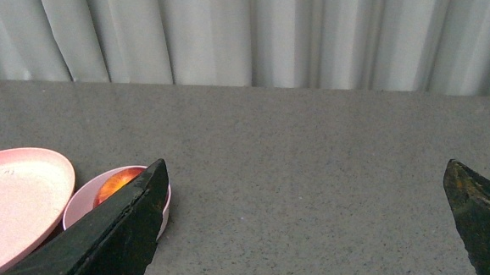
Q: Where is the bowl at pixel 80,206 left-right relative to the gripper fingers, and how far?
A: Left 9.5 inches.
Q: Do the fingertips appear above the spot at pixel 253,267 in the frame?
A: Yes.
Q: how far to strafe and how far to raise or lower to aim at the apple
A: Left 7.6 inches, down 8.9 inches.
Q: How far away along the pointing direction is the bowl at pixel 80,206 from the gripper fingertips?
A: 8.1 inches.
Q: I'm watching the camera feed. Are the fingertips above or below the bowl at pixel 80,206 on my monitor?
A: Above.
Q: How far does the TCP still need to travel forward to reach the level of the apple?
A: 9.1 inches.
